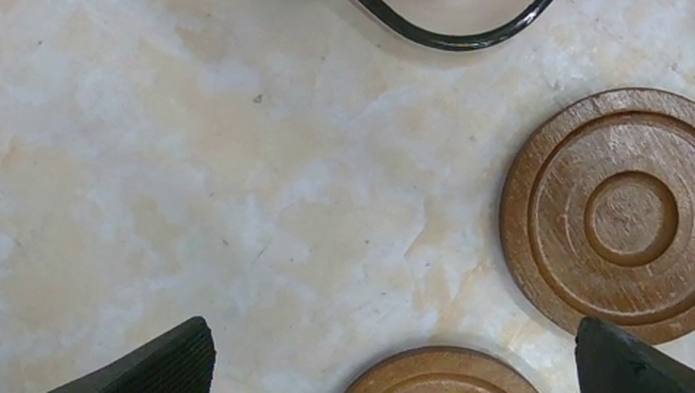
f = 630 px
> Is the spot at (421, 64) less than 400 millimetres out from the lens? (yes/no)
Yes.
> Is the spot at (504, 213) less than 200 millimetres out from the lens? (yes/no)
No.
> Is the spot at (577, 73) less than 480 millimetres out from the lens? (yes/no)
Yes.
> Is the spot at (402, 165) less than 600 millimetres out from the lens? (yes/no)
Yes.
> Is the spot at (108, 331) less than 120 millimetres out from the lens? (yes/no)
No.
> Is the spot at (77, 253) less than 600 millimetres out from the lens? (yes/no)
Yes.
